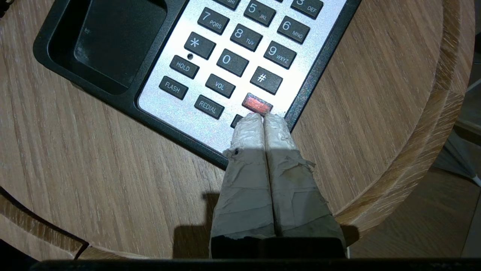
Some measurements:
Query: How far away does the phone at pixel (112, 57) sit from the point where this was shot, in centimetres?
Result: 14.0 cm
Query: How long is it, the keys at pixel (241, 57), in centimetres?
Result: 1.5 cm
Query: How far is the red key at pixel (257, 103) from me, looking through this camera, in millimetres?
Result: 127 mm
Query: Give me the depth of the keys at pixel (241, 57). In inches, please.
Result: 5.0 in
